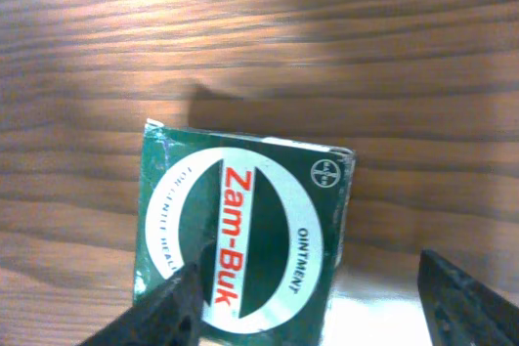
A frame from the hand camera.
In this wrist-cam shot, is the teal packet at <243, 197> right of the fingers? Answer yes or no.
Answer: No.
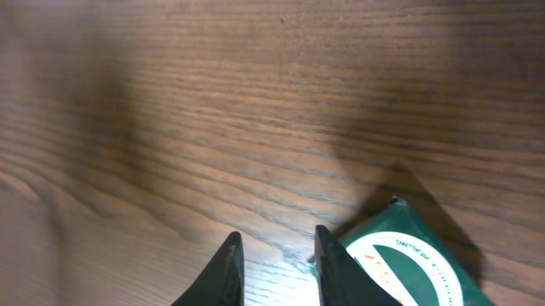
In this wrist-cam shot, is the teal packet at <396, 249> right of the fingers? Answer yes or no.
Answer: Yes.
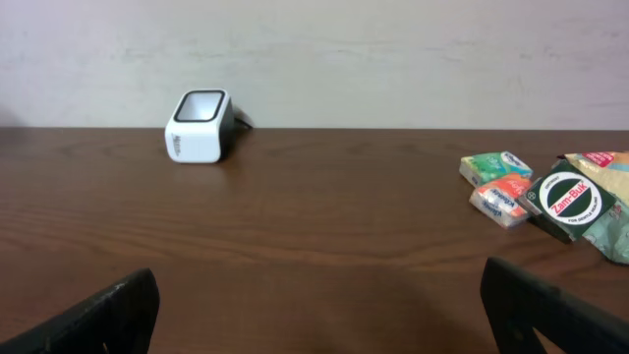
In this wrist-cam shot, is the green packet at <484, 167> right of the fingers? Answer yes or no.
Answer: Yes.
